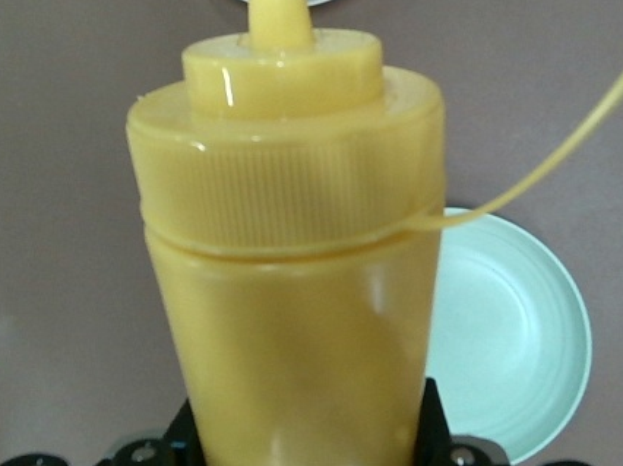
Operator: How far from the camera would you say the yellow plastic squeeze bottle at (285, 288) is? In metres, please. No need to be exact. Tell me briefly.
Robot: Close to 0.11 m.
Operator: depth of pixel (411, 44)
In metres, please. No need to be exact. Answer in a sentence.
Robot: It's roughly 0.41 m from the lens.
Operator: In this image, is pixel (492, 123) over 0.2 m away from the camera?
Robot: yes
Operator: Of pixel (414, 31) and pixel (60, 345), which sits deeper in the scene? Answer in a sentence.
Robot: That's pixel (60, 345).
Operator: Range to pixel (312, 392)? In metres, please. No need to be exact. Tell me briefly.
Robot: Roughly 0.12 m.
